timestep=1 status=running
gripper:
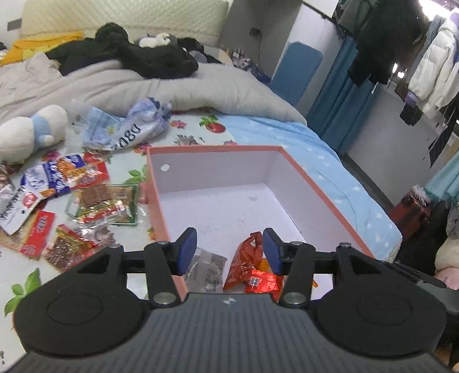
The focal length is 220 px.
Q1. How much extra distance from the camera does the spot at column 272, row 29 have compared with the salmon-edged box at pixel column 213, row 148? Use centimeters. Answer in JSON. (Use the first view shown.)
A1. {"estimate_cm": 120.8}

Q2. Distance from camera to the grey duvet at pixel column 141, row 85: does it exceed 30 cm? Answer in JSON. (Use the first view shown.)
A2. {"estimate": true}

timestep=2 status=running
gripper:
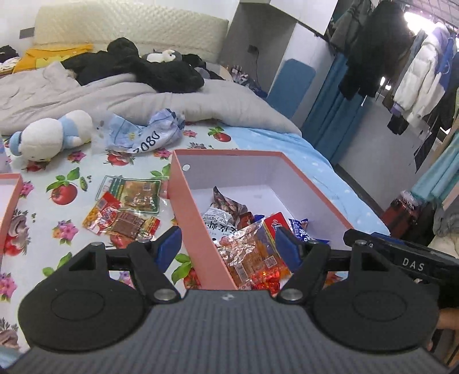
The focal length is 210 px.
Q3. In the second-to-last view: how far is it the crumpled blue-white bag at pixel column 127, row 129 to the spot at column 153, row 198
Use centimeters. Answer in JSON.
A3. {"estimate_cm": 26.3}

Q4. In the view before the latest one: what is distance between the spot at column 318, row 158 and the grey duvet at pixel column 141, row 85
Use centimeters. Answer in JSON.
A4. {"estimate_cm": 68.2}

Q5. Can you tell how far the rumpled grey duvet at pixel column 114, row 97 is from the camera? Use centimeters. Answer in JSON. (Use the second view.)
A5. {"estimate_cm": 61.8}

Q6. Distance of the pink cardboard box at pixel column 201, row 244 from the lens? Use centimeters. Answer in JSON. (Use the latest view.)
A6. {"estimate_cm": 31.9}

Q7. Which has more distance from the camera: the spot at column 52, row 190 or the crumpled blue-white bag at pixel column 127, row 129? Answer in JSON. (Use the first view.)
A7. {"estimate": "crumpled blue-white bag at pixel column 127, row 129"}

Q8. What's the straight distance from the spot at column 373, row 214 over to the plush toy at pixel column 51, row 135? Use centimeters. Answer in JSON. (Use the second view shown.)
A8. {"estimate_cm": 111.0}

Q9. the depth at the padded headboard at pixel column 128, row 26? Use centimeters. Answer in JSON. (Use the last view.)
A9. {"estimate_cm": 131.7}

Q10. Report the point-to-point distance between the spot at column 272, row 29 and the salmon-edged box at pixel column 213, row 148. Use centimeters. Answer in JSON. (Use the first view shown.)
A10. {"estimate_cm": 187.6}

